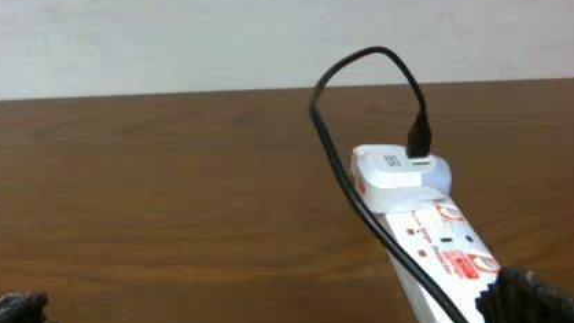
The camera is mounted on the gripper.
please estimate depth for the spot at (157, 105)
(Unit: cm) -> 57.6 cm.
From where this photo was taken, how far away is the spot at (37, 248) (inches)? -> It's 13.5 in away.
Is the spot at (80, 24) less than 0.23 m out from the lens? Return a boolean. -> False
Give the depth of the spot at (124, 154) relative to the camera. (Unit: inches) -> Somewhere near 18.5 in.
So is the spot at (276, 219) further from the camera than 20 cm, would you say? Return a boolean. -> True
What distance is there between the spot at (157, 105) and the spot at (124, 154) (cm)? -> approx 12.6 cm
